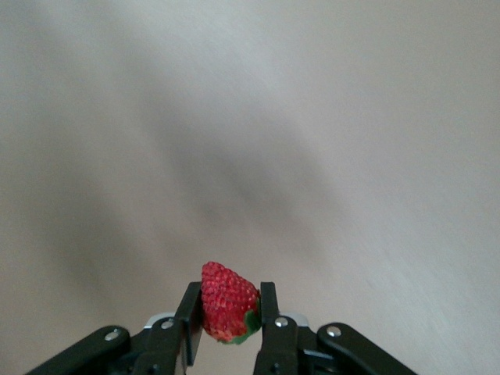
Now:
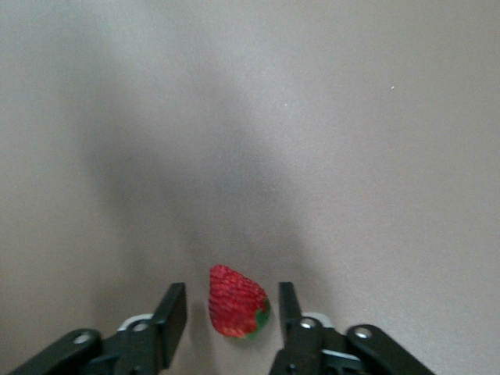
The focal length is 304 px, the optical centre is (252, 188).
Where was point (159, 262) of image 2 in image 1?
[75, 100]
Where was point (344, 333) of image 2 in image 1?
on the gripper
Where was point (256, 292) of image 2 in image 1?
moved
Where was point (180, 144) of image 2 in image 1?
[77, 30]
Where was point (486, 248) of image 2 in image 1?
[240, 53]
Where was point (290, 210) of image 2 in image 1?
[139, 55]
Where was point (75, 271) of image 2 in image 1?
[32, 116]
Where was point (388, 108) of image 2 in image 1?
out of view
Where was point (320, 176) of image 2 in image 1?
[154, 32]
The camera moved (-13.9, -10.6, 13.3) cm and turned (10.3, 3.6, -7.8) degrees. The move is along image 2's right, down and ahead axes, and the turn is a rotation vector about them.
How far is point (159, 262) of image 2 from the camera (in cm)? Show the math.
In image 1: (75, 100)
Lens distortion: small
With the camera's turn undone = (75, 100) rotated by (-10.3, -3.6, 7.8) degrees = (67, 131)
Disparity in y = 131 - 262 = -131 px
Pixels from centre = 131 - 188 = -57 px
Depth = (focal length · move down - pixels from centre · move ahead) / disparity = (304 · (-10.6) - (-57) · 13.3) / (-131) = (-3222.4 - (-758.1)) / (-131) = -2464.3 / (-131) = 18.8 cm
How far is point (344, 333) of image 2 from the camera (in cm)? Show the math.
In image 1: it moves with the camera, so can't triangulate
Depth ≈ 15.9 cm
